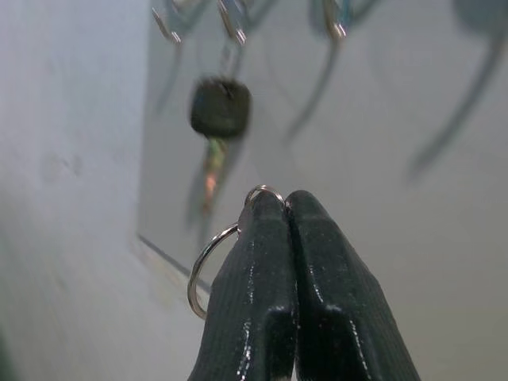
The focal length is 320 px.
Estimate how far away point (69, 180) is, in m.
0.390
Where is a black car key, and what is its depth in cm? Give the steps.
Pixel: (221, 101)
Edges: (217, 137), (224, 77)
Size in pixels = sqrt((224 - 217)^2 + (137 - 77)^2) = 60 px
Real size: about 3.3 cm
Depth = focal length * real size / size in pixels = 320 * 3.3 / 60 = 17.6 cm
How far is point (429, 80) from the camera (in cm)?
12.8
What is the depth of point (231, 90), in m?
0.176
